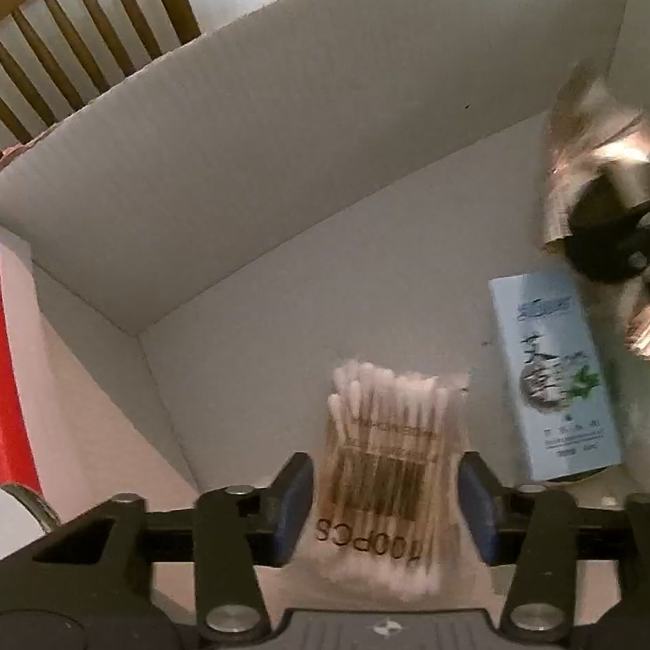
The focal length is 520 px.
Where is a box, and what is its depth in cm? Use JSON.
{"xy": [554, 369], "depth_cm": 16.0}
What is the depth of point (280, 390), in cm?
20.2
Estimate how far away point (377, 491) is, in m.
0.16
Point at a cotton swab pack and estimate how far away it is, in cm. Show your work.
Position in the image: (385, 507)
Endpoints: (378, 588), (403, 375)
Span in the image = sqrt((403 - 378)**2 + (588 - 375)**2) = 214 px
Real span ~ 7.1 cm
Distance from the camera = focal length * real span / span in the image = 520 * 7.1 / 214 = 17.3 cm
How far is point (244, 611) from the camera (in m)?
0.06
